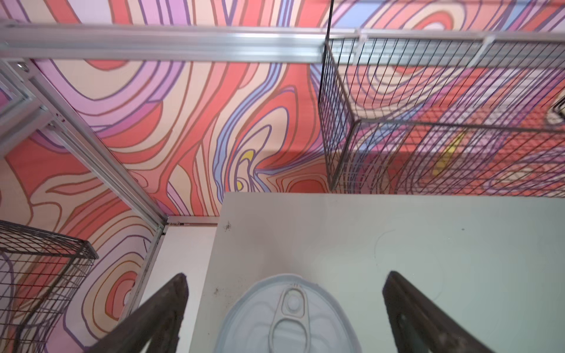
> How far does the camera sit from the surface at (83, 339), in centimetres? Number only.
40.5
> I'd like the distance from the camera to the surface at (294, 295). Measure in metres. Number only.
0.114
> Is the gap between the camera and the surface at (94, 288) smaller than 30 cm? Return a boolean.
False
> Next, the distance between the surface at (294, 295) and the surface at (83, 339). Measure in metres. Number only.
0.567
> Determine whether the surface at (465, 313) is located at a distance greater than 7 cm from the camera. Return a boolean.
True
